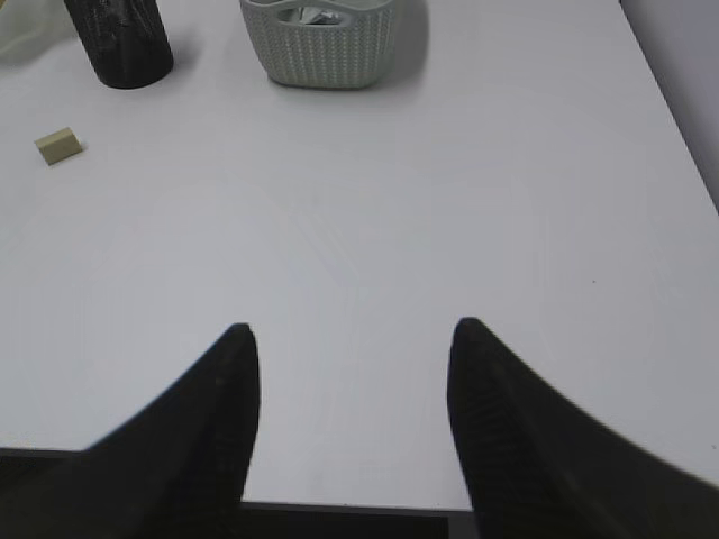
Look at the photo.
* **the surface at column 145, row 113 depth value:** 51.8 centimetres
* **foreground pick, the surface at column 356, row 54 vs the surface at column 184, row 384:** the surface at column 184, row 384
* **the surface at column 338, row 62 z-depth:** 50.1 centimetres
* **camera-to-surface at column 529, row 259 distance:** 40.1 centimetres
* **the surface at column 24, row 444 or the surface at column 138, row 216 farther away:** the surface at column 138, row 216
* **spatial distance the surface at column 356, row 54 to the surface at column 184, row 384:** 44.9 centimetres
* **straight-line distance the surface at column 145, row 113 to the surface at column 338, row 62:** 18.7 centimetres
